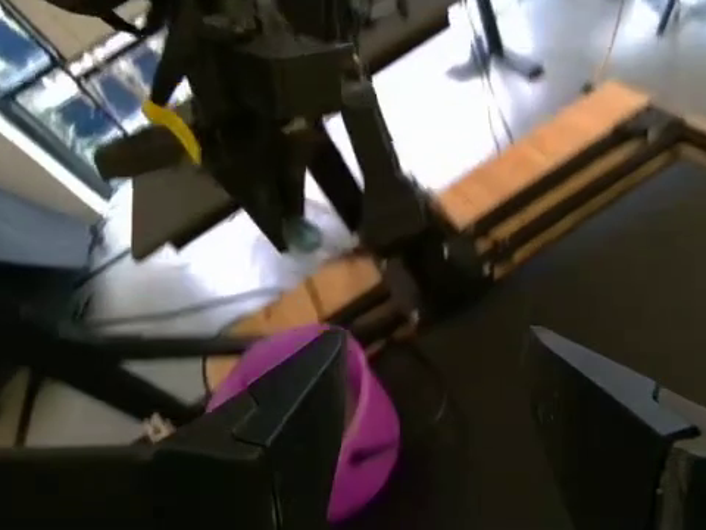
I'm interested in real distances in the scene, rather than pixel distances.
| range the spot at pixel (x=149, y=311) to the spot at pixel (x=103, y=273) | 0.68 metres. |
| depth at the spot at pixel (x=56, y=223) | 3.11 metres. |
| depth to the spot at pixel (x=262, y=277) | 2.29 metres. |
| distance camera to the spot at pixel (x=503, y=119) | 2.18 metres. |
| camera depth of the spot at pixel (x=149, y=311) | 2.58 metres. |
